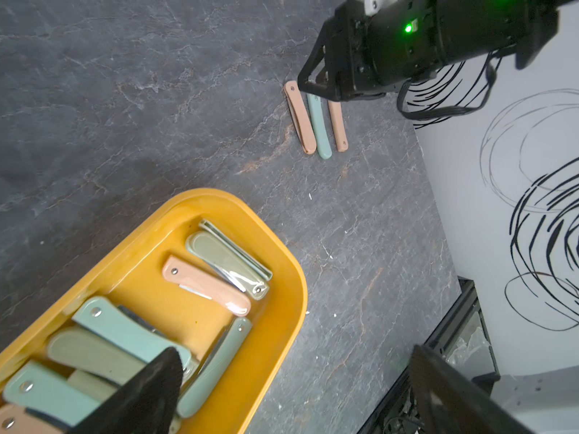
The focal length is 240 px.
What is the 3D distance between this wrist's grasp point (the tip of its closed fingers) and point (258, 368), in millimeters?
152

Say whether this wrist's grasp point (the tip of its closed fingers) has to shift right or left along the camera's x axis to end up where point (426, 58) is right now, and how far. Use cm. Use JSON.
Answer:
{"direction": "right", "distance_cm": 10.5}

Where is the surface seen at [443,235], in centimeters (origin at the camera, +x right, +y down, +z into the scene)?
(34.5, 4.0, 53.7)

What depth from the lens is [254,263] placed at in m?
0.264

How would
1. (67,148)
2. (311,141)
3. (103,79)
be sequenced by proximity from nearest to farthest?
(67,148), (103,79), (311,141)

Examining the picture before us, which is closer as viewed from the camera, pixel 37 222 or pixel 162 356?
pixel 162 356

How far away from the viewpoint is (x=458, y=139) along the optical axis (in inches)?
20.23

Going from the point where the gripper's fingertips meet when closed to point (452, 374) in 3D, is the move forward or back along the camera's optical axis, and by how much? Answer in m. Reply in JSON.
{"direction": "back", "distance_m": 0.021}

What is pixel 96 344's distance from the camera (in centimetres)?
18.9

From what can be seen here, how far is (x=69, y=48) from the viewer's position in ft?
0.736

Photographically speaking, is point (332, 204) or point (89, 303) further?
point (332, 204)

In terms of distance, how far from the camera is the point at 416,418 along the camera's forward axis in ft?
1.233

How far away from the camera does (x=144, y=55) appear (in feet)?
0.842

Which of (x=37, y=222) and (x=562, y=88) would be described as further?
(x=562, y=88)

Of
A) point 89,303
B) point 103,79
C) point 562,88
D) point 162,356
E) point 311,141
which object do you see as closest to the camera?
point 162,356

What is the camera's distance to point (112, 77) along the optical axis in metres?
0.239

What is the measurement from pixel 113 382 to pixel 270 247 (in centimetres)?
16.0

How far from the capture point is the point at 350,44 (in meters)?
0.203

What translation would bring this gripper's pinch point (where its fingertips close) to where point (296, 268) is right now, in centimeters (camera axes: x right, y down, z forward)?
(0.5, -0.3, 14.9)

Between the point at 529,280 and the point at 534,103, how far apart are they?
0.328 meters

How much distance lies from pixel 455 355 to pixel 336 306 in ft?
1.118

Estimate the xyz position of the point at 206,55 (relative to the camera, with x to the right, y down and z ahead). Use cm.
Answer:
(-9.9, -18.0, 29.3)

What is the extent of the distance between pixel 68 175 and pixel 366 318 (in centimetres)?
39.7

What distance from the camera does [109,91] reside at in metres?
0.236

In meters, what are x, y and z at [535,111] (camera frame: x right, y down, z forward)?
(0.431, -0.173, 0.418)

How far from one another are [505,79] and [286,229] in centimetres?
48.2

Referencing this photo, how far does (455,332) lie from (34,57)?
731 millimetres
